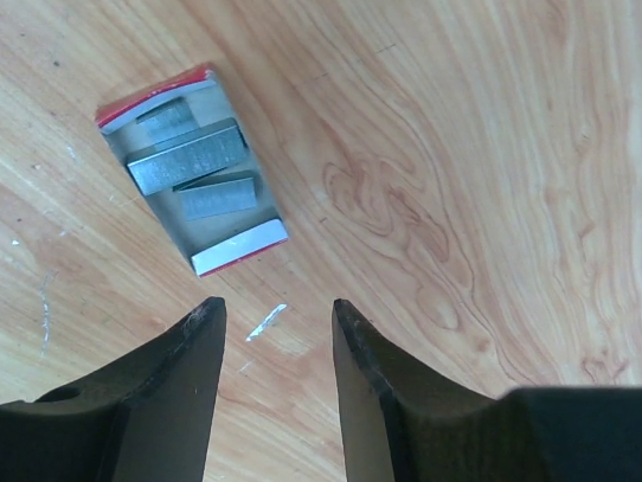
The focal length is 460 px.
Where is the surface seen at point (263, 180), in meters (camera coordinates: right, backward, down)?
(-0.021, -0.165, -0.022)

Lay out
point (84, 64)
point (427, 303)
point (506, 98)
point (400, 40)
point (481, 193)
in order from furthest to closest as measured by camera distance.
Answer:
1. point (427, 303)
2. point (481, 193)
3. point (506, 98)
4. point (400, 40)
5. point (84, 64)

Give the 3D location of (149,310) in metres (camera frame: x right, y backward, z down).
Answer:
(-0.071, -0.186, 0.029)

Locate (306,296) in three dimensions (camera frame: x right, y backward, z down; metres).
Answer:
(-0.007, -0.207, 0.025)

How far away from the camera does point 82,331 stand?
182 millimetres

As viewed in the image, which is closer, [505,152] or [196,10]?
[196,10]

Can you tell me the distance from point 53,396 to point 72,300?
11.7cm

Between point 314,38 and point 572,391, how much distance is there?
0.441ft

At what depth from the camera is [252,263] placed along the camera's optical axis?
7.40 inches

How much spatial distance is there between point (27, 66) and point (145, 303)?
0.10 metres

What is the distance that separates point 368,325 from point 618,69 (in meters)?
0.15

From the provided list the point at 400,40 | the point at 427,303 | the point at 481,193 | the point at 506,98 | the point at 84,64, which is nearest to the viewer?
the point at 84,64

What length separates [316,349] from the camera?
0.23 meters

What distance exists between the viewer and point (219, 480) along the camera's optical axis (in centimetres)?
27.5

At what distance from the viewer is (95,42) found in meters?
0.13

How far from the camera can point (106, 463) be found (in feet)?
0.18

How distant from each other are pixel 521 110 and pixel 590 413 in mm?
173

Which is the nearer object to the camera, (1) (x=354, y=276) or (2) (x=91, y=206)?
(2) (x=91, y=206)

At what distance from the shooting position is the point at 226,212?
165mm

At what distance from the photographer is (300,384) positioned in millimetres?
242

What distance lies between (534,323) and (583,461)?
26.6cm

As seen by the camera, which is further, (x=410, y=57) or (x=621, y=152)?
(x=621, y=152)

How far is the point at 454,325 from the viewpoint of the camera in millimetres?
251
